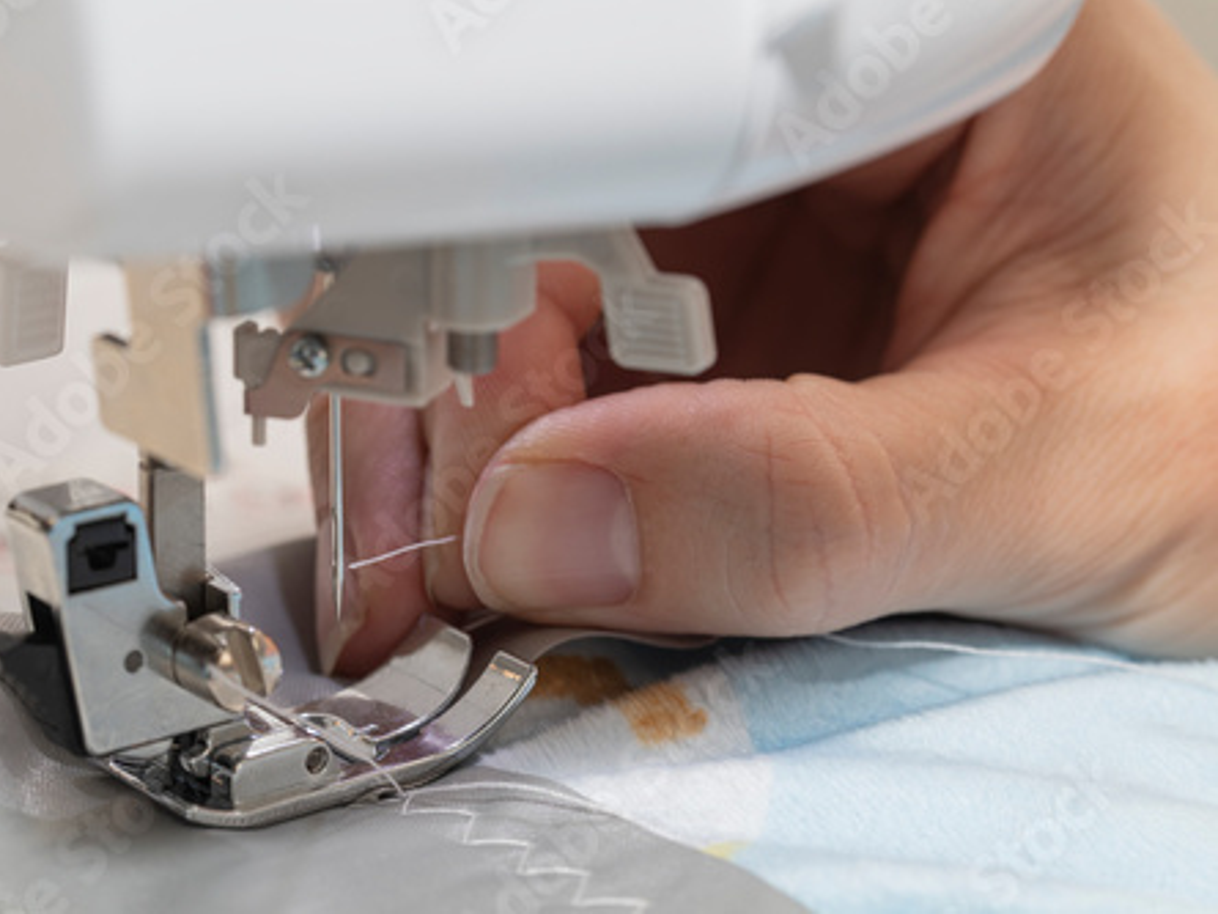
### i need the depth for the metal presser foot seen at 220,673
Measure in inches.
6.9 in.

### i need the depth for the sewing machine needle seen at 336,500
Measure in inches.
7.8 in.

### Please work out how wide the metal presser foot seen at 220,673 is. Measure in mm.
23 mm.

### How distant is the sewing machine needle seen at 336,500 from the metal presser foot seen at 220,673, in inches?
1.1 in.

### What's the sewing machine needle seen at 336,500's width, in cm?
0.1 cm.

